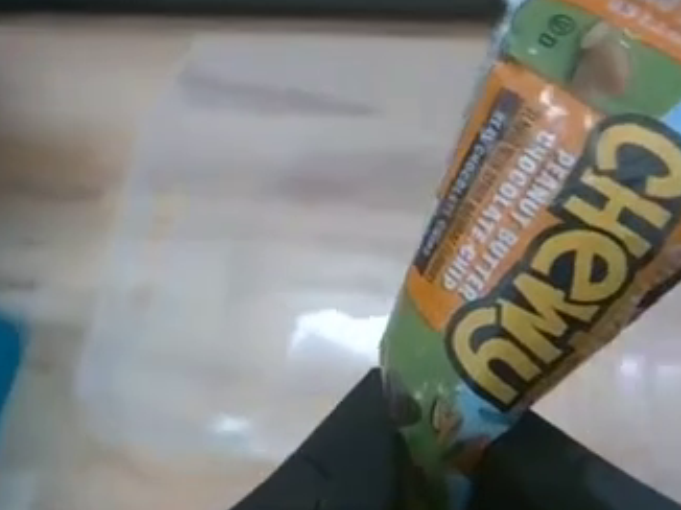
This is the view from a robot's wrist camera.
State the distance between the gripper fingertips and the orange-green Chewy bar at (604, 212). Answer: 5.1 centimeters
